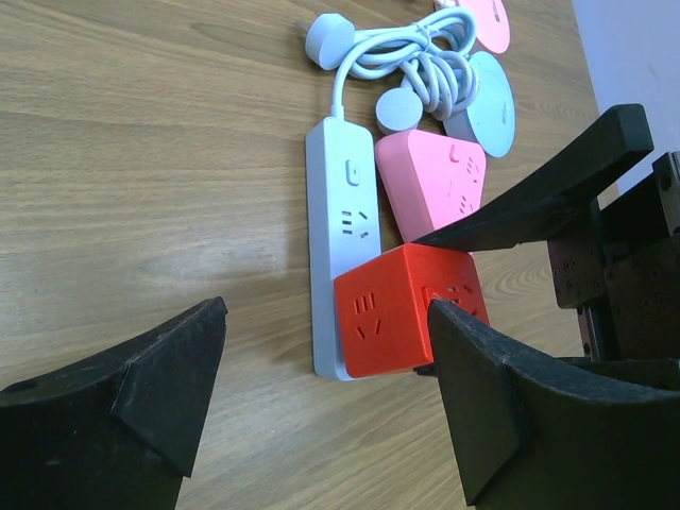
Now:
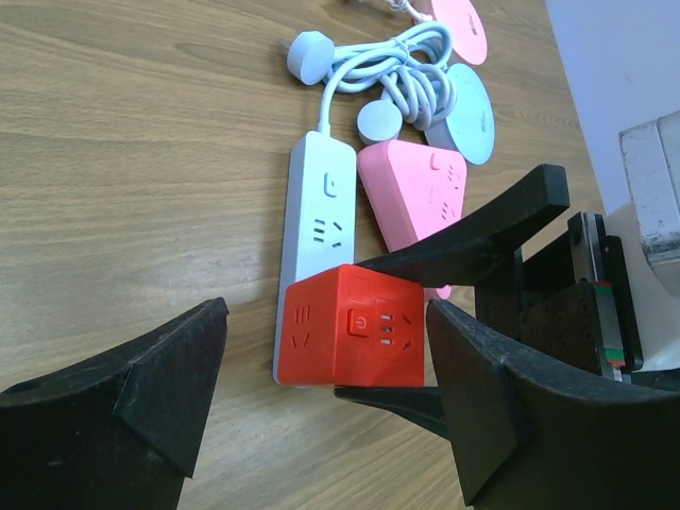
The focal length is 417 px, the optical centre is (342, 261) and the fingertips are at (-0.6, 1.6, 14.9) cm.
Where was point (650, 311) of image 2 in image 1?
out of view
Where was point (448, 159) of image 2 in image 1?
[468, 151]
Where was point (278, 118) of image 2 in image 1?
[294, 104]
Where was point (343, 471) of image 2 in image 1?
[353, 468]
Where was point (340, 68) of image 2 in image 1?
[354, 51]
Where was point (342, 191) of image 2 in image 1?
[365, 180]
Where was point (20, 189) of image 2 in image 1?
[29, 173]
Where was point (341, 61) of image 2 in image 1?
[357, 44]
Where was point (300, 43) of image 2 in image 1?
[319, 25]
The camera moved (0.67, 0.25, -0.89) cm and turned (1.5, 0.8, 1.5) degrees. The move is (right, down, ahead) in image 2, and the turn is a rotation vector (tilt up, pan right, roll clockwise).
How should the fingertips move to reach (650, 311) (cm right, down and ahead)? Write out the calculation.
Match in image 1: out of view, so can't triangulate
Estimated depth ≈ 13.8 cm
Right of the camera = (x - centre x) × depth / focal length = (650 - 342) × 13.8 / 417 = 10.2 cm
Down from the camera = (y - centre y) × depth / focal length = (311 - 261) × 13.8 / 417 = 1.7 cm
Offset = (right, down, depth) - fingertips = (10.2, 1.7, 13.8) - (-0.6, 1.6, 14.9) = (10.8, 0.1, -1.1) cm
Between the fingers? no
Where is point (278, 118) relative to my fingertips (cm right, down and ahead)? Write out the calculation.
Match in image 1: (294, 104)
Lens distortion: small
Corrected for the turn = (294, 104) rotated by (-1.5, -0.8, -1.5) degrees = (285, 117)
Shift in x = 285 - 278 = 7 px, too small to triangulate
Estimated depth ≈ 30.9 cm
Right of the camera = (x - centre x) × depth / focal length = (278 - 342) × 30.9 / 417 = -4.7 cm
Down from the camera = (y - centre y) × depth / focal length = (118 - 261) × 30.9 / 417 = -10.6 cm
Offset = (right, down, depth) - fingertips = (-4.7, -10.6, 30.9) - (-0.6, 1.6, 14.9) = (-4.1, -12.2, 16.0) cm
Between the fingers? no
